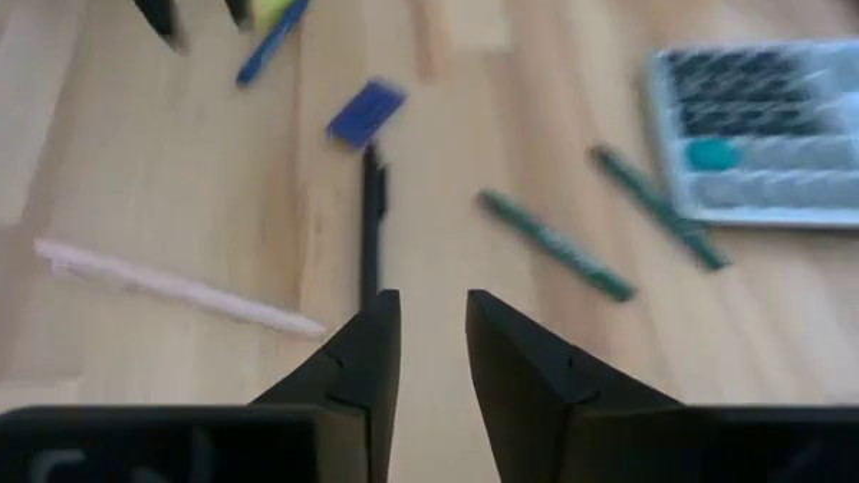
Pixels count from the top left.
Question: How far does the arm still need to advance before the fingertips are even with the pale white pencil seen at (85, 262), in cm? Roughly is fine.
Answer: 10 cm

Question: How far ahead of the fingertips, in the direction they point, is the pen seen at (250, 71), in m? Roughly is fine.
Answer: 0.19 m

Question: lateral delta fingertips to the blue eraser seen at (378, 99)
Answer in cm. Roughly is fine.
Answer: 2 cm to the left

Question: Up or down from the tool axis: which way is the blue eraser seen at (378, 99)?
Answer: Up

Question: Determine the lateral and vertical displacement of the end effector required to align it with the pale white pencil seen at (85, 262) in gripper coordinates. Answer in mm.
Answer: 159 mm to the left, 36 mm down

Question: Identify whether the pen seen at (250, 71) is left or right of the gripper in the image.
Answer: Left

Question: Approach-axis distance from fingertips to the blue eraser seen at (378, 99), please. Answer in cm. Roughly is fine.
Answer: 18 cm

